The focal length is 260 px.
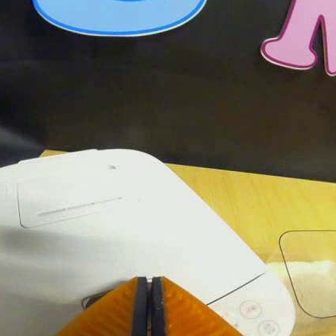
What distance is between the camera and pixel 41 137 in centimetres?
52.9

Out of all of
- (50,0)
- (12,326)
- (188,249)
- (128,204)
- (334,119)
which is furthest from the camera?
(334,119)

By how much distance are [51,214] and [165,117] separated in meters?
0.361

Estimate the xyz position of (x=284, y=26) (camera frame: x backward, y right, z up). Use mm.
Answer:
(-332, 200, 268)

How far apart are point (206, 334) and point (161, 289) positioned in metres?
0.045

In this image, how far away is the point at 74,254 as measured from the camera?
15.4 cm

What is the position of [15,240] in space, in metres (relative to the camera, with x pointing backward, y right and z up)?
(-0.153, -0.109, -0.060)

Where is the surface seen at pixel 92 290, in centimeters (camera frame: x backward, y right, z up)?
(-13.2, -4.4, -8.3)

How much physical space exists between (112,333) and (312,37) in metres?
0.504

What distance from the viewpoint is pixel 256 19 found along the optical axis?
33.1 centimetres

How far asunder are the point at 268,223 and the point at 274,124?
0.228m

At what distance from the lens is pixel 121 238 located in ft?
0.564

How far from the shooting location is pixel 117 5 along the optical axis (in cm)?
30.9

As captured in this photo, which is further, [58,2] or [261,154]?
[261,154]

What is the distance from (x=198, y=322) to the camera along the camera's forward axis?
87 mm

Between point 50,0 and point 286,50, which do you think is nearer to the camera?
point 50,0

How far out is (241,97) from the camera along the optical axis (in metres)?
0.452

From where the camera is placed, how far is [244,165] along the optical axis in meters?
0.587

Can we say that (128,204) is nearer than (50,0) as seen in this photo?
Yes

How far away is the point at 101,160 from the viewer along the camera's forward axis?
0.840ft

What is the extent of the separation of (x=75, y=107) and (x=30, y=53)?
158 mm

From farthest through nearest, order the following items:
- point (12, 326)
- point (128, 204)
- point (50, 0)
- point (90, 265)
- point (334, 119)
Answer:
point (334, 119), point (50, 0), point (128, 204), point (90, 265), point (12, 326)

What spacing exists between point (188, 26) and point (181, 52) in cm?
5.3
